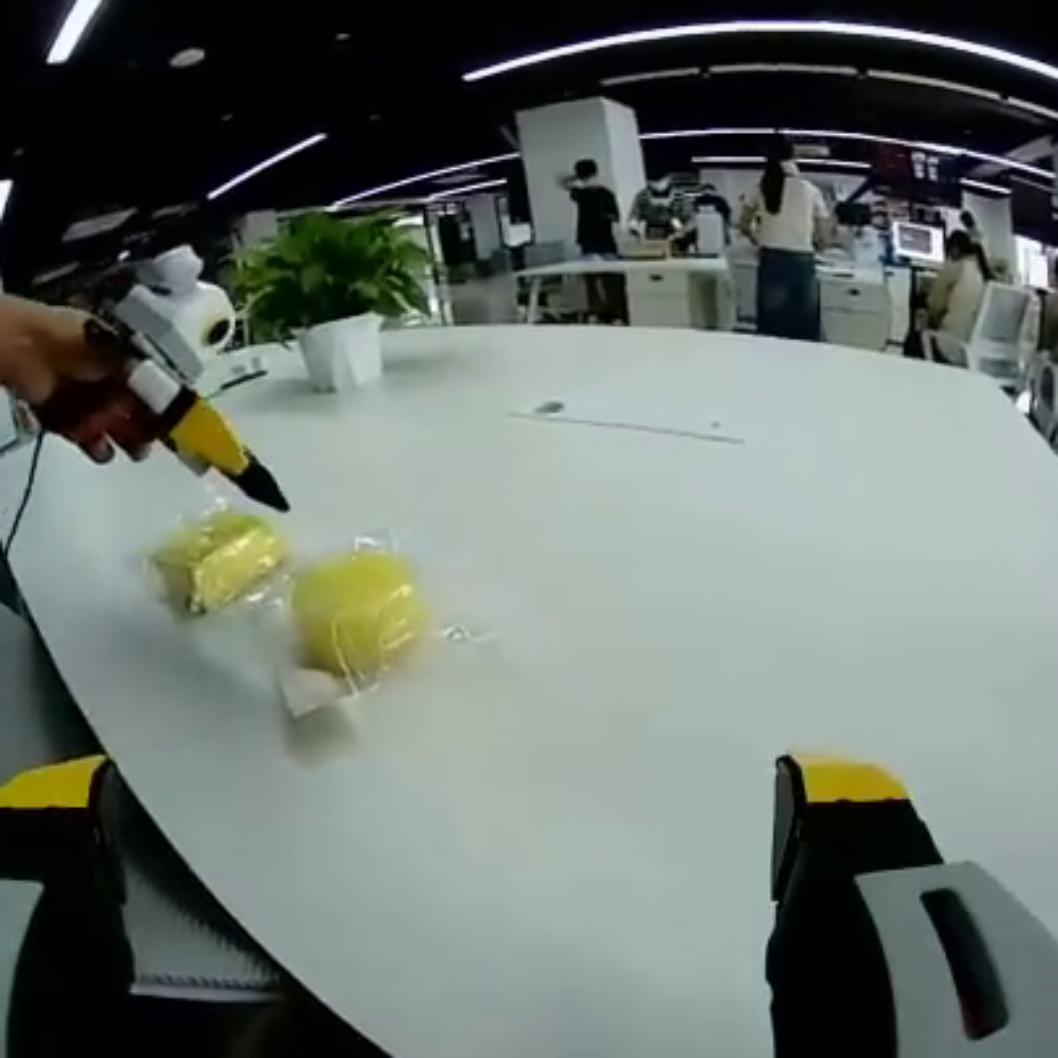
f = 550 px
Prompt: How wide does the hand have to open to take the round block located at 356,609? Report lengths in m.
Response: 0.079 m

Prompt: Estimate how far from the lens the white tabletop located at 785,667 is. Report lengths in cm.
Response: 25.3 cm

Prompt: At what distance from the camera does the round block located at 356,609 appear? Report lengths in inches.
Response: 11.8 in

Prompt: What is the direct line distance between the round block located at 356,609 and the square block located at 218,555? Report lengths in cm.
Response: 16.4 cm

